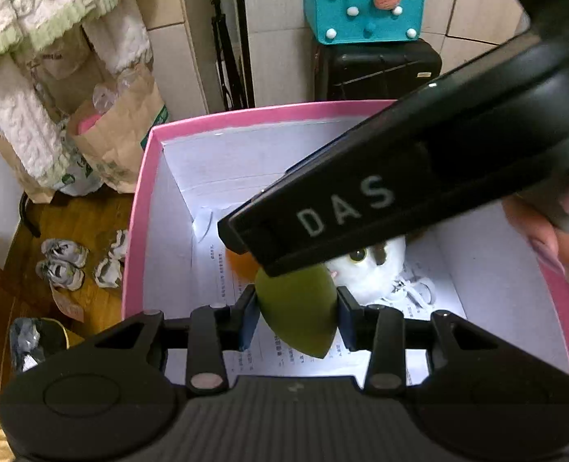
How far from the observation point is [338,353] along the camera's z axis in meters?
0.20

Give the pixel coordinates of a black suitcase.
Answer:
[376, 72]

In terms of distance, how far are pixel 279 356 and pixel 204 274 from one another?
0.274 ft

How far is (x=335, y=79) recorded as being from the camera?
70.1 cm

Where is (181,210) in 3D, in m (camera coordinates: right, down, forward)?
(-0.072, -0.014, 0.202)

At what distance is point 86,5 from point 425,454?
2.594ft

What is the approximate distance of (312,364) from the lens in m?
0.19

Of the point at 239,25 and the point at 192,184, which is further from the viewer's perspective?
the point at 239,25

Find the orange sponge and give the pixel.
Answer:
[235,261]

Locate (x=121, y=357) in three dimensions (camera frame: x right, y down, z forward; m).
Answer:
(-0.042, 0.033, 0.066)

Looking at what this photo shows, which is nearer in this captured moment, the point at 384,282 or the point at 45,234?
the point at 384,282

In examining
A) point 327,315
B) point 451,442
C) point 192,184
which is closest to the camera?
point 451,442

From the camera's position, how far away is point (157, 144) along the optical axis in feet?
0.53

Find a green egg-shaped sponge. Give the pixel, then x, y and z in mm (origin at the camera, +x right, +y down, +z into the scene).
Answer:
[296,312], at (6, 37, 135)

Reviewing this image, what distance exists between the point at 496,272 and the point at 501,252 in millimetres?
15

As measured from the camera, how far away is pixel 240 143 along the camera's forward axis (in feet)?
0.58

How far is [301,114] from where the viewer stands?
6.57 inches

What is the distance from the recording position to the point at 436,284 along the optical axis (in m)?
0.22

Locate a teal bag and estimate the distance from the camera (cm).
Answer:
(363, 5), 56.0 cm

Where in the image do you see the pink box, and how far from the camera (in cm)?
[139, 215], 13.3 cm

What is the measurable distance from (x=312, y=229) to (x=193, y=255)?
0.18 metres

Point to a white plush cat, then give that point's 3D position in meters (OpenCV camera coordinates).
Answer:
(376,272), at (0.052, 0.024, 0.166)

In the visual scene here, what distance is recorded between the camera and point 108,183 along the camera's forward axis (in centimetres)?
84.4
